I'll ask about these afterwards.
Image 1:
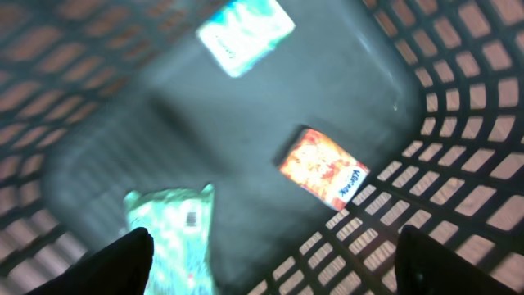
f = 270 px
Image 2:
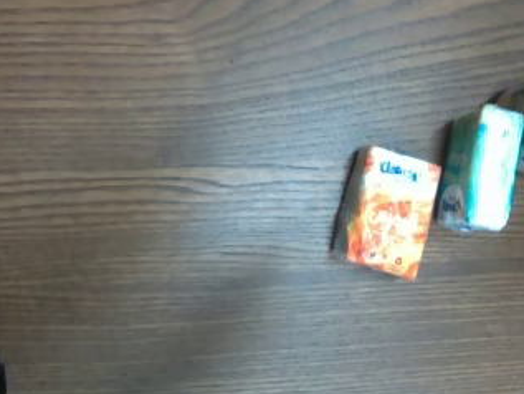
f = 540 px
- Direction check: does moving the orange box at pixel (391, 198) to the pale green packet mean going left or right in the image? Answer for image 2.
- right
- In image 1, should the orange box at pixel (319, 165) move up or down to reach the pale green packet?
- down
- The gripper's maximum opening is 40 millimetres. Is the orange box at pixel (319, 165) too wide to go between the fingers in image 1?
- yep
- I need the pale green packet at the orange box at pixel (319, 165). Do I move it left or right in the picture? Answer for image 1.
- right
